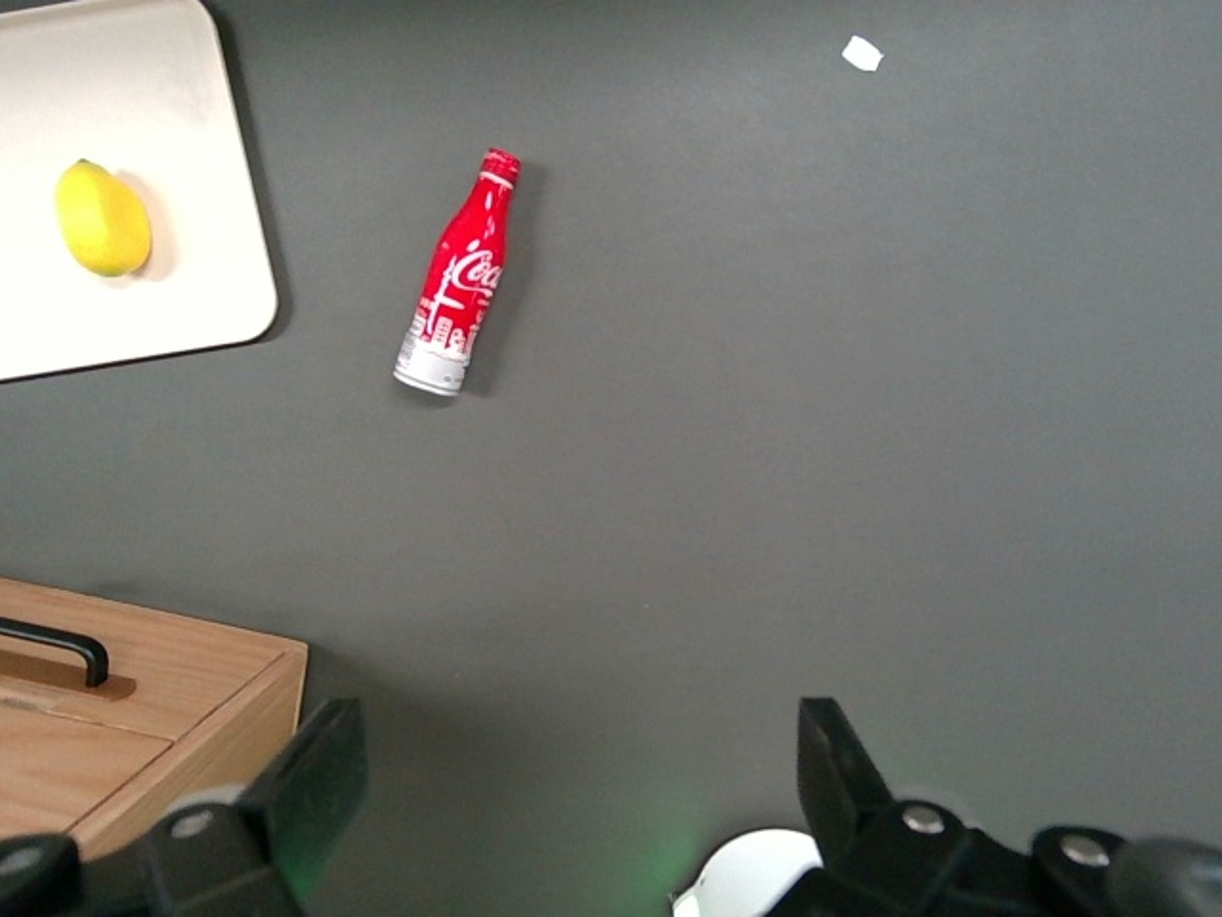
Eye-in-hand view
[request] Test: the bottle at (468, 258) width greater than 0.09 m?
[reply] No
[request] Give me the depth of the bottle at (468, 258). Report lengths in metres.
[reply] It's 0.558 m away.
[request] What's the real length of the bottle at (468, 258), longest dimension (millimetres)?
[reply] It's 191 mm long.
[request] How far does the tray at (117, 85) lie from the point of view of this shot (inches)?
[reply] It's about 23.1 in away.
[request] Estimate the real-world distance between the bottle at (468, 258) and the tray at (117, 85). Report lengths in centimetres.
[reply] 32.7 cm or so.
